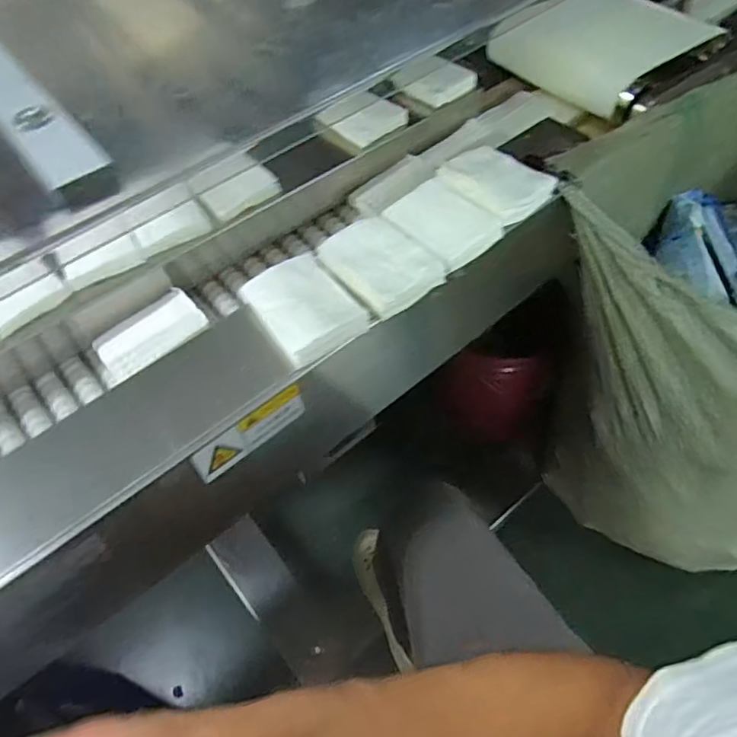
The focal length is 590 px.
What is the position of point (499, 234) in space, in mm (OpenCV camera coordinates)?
(122, -125, 548)

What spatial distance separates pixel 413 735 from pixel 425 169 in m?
0.56

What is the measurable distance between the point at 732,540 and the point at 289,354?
907mm

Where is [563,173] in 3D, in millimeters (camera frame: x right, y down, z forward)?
(200, -201, 604)

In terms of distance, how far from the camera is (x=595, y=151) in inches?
25.38

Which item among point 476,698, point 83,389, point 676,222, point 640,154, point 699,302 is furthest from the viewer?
point 676,222

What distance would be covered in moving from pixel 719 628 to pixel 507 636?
843 millimetres

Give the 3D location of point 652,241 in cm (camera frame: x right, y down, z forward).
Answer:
(43.3, -19.3, 89.2)

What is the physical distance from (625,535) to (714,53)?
2.638 ft

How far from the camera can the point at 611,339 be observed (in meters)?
0.73

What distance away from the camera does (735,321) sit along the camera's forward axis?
0.64 metres

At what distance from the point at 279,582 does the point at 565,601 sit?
2.192 feet

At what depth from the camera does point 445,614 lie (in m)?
0.62

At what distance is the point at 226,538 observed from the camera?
1.16 meters

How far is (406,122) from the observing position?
2.228 ft

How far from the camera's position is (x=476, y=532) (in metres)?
0.65

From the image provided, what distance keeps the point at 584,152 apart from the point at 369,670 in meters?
0.90

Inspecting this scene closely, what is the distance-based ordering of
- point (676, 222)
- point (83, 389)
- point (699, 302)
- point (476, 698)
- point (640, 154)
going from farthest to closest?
point (676, 222), point (640, 154), point (699, 302), point (83, 389), point (476, 698)

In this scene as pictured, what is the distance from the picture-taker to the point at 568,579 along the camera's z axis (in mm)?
1356

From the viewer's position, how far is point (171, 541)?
1115mm

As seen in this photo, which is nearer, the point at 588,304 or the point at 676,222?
the point at 588,304

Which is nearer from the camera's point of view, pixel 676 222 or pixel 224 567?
pixel 676 222

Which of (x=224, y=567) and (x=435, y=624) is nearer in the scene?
(x=435, y=624)
